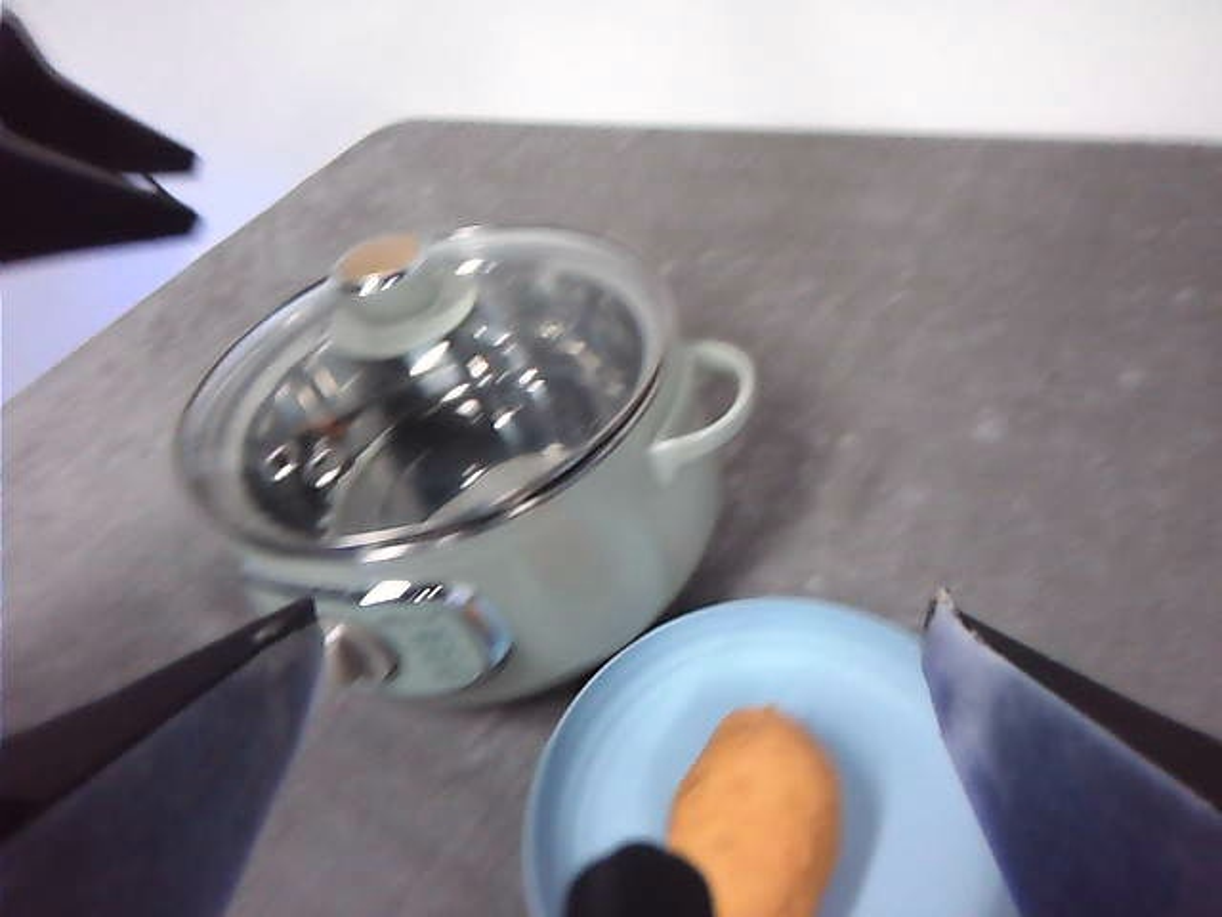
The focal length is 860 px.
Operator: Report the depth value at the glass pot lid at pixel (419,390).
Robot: About 50.0 cm
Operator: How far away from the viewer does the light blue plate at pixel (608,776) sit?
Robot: About 38.4 cm
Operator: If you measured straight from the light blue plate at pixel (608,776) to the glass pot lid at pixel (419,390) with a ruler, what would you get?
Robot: About 24.2 cm
